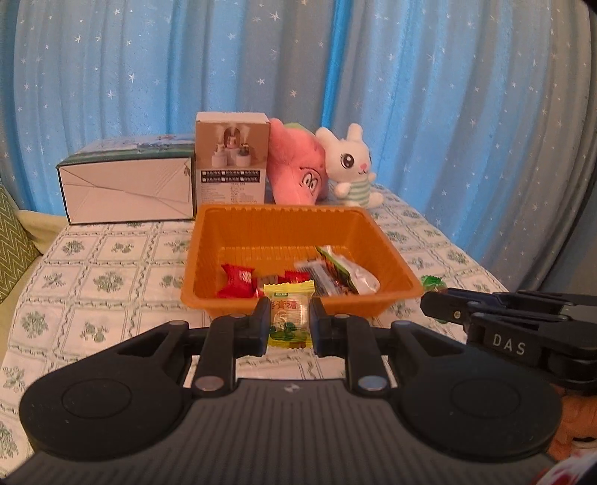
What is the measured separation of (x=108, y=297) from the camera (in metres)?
0.31

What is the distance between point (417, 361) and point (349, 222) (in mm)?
407

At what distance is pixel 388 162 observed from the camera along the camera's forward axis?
0.82 meters

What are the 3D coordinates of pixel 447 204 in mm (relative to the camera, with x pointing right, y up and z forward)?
(545, 110, 859)

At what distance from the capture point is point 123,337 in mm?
271

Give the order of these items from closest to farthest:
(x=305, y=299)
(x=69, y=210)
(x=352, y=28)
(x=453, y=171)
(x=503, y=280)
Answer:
(x=305, y=299) → (x=69, y=210) → (x=352, y=28) → (x=453, y=171) → (x=503, y=280)

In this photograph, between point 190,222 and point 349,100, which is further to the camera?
point 349,100

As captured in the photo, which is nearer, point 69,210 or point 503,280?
point 69,210

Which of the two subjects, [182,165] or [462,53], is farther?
[462,53]

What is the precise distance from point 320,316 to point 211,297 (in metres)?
0.24

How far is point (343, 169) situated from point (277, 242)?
200 millimetres

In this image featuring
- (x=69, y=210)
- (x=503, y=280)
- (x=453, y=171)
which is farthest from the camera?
(x=503, y=280)

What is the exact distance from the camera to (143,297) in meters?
0.33

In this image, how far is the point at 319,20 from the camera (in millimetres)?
526

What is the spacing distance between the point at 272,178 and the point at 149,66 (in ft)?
1.73

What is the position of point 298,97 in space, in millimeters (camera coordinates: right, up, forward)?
(17, 346, 636)

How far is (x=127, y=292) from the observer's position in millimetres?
325

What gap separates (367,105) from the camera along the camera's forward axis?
665 mm

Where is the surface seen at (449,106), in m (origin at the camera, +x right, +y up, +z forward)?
(0.499, 0.406, 0.706)

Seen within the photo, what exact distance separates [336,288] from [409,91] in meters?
0.68

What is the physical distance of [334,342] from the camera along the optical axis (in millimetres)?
93

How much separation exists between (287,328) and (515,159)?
112.2 cm

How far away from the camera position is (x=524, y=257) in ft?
2.97
